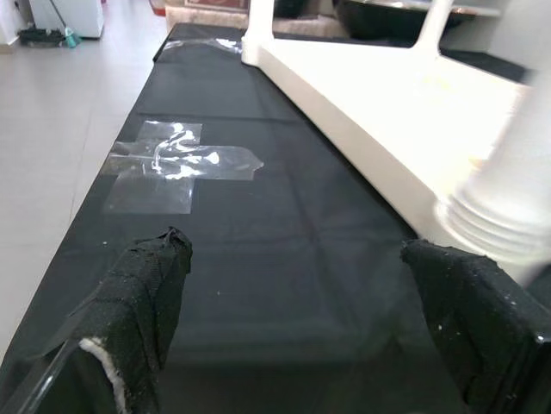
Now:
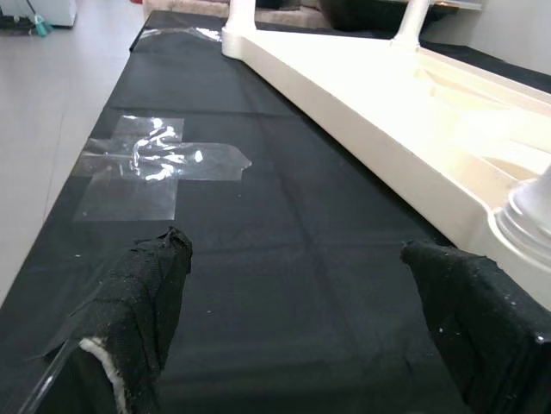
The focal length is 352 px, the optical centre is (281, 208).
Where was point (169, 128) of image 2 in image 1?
[188, 132]
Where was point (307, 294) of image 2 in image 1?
[309, 282]
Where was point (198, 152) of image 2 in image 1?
[214, 154]
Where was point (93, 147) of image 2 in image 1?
[119, 149]
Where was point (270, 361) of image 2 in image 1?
[272, 338]
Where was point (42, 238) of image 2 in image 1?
[74, 227]
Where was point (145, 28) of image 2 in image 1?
[168, 39]
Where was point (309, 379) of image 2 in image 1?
[306, 355]
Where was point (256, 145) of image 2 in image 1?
[268, 148]
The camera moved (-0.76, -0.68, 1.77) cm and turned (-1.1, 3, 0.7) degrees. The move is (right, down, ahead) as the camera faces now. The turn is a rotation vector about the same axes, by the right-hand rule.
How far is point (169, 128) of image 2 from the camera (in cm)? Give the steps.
Same point in image 1: (188, 132)
Lens distortion: small
With the camera's turn undone = (188, 132) rotated by (1.1, -3, -0.7) degrees = (167, 125)
Disparity in y = 125 − 128 = -3 px, too small to triangulate
Depth ≈ 30.4 cm
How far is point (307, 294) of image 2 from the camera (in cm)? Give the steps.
Same point in image 1: (309, 282)
Lens distortion: small
With the camera's turn undone = (309, 282) rotated by (1.1, -3, -0.7) degrees = (291, 275)
Disparity in y = 275 − 294 = -19 px
Pixels from centre = 275 − 208 = 67 px
Depth = (focal length × move down − pixels from centre × move ahead) / disparity = (352 × (-0.68) − 67 × 1.77) / (-19) = (-239.36 − 118.59) / (-19) = -357.95 / (-19) = 18.8 cm
